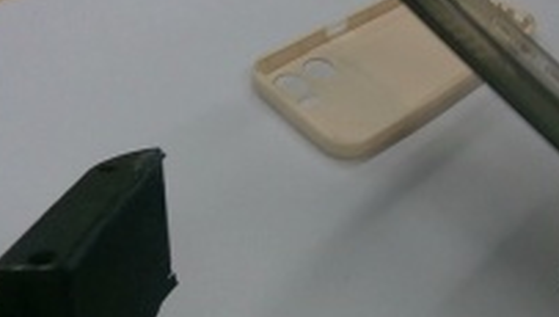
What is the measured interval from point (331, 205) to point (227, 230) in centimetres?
4.8

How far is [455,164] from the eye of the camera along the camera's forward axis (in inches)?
11.39

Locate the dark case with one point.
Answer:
(502,48)

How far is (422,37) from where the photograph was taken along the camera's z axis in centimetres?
35.3

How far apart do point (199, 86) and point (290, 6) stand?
3.55 inches

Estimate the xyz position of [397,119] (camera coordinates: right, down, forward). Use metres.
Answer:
(0.060, -0.019, 0.296)

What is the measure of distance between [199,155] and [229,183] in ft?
0.07

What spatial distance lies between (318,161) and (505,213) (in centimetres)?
9.1

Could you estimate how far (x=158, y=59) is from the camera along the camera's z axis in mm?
338

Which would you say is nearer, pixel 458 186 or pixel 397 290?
pixel 397 290

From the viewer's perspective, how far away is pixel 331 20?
36.4 cm

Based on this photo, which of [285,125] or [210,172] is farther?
[285,125]

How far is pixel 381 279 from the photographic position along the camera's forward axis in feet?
0.81

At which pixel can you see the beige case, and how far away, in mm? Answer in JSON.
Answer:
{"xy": [378, 84], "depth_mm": 326}

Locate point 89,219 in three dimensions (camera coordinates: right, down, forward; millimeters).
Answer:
(-24, 8, 79)

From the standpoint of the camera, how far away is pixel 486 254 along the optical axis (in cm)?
25.6

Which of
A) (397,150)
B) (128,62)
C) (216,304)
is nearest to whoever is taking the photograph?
(216,304)

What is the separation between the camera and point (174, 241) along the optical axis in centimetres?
25.9

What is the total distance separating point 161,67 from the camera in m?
0.33
